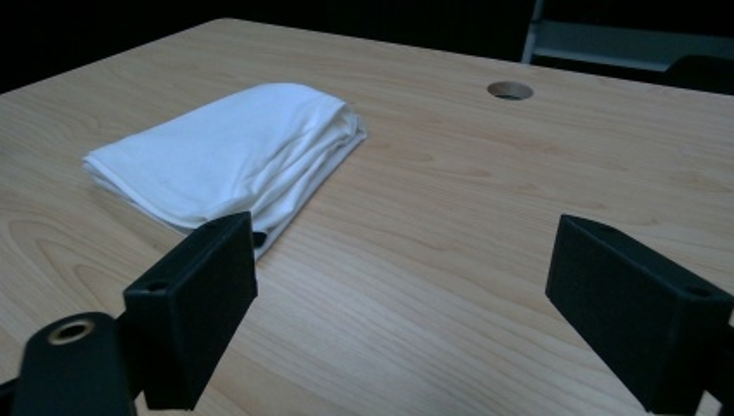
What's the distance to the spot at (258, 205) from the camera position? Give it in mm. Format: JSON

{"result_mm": 259}

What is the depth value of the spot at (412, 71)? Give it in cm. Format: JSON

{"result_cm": 46.8}

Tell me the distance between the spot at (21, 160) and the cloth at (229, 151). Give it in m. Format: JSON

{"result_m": 0.218}

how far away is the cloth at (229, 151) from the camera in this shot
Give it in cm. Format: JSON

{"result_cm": 29.8}

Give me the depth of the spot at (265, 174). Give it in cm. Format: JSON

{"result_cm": 27.8}

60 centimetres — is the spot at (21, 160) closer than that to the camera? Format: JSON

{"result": true}

